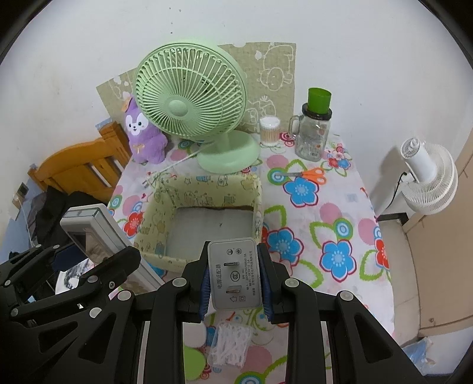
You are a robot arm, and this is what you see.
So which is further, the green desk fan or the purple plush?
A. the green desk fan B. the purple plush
B
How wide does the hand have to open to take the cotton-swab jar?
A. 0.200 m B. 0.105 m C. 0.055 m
C
